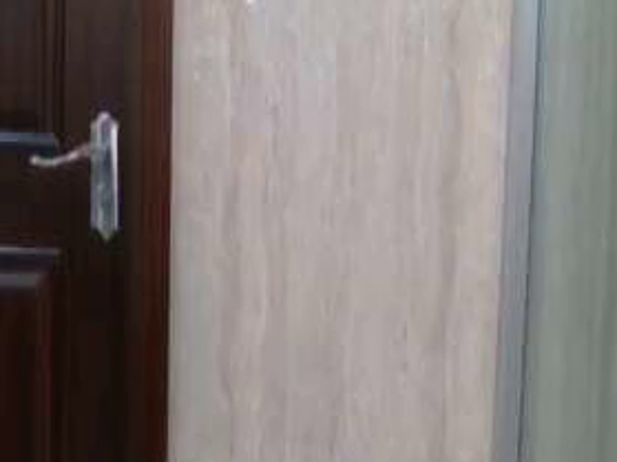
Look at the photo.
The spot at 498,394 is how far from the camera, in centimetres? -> About 106.4 centimetres.
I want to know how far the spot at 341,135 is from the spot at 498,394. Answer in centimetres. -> Around 37.5 centimetres.
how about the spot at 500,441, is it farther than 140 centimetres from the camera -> no
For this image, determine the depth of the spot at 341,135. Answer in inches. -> Maybe 41.5 inches.
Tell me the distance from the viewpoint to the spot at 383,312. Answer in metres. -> About 1.065 metres from the camera.
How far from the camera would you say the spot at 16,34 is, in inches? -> I'd say 43.6 inches.
